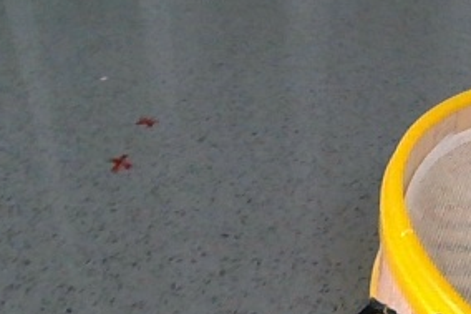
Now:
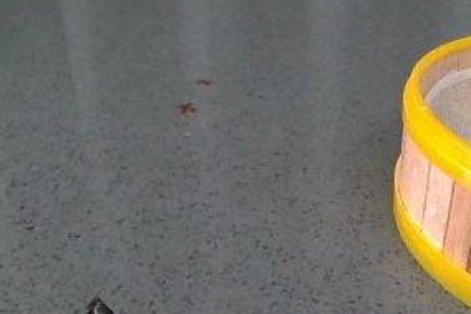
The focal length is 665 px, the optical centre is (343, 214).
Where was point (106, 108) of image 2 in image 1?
[21, 164]
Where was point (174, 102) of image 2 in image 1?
[106, 154]
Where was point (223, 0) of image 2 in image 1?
[184, 0]
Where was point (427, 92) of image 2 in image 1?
[414, 172]
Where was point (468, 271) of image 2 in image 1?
out of view
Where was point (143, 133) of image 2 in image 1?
[61, 204]
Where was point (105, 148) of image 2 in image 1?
[8, 229]
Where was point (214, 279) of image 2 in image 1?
out of view
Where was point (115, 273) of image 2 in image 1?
out of view
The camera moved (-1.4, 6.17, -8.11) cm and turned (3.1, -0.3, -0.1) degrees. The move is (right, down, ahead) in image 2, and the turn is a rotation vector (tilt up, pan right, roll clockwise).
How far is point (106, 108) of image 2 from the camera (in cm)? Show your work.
Match in image 1: (21, 164)
Lens distortion: small
With the camera's turn undone = (21, 164) rotated by (-3.1, 0.3, 0.1) degrees = (26, 200)
Parallax in y = 200 − 108 = 92 px
Pixels from centre = 200 − 214 = -14 px
Depth = (focal length × move down − pixels from centre × move ahead) / parallax = (665 × 6.17 − (-14) × (-8.11)) / 92 = (4103.05 − 113.54) / 92 = 3989.51 / 92 = 43.4 cm
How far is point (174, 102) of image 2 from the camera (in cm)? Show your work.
Match in image 1: (106, 154)
Lens distortion: small
With the camera's turn undone = (106, 154) rotated by (-3.1, 0.3, 0.1) degrees = (111, 190)
Parallax in y = 190 − 102 = 88 px
Pixels from centre = 190 − 214 = -24 px
Depth = (focal length × move down − pixels from centre × move ahead) / parallax = (665 × 6.17 − (-24) × (-8.11)) / 88 = (4103.05 − 194.64) / 88 = 3908.41 / 88 = 44.4 cm
